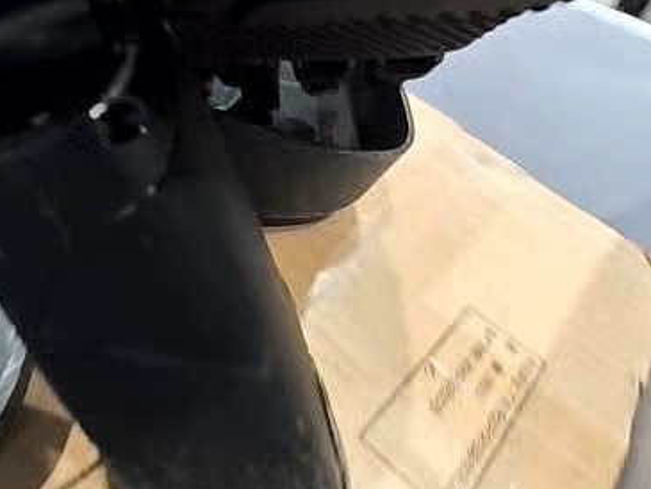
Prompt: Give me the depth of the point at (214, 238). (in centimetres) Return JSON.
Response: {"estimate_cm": 6.7}

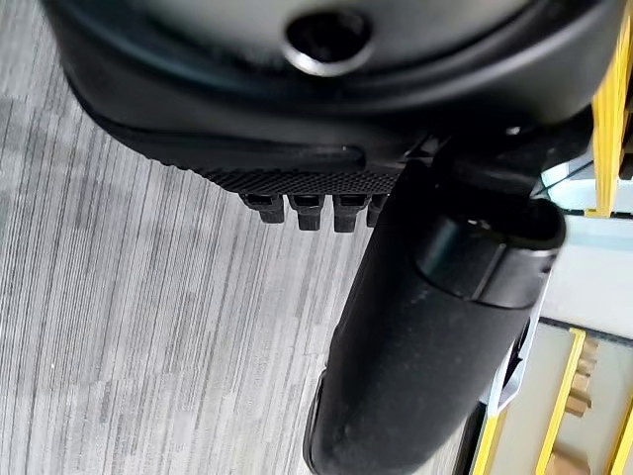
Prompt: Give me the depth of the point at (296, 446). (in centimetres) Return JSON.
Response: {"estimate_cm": 101.6}

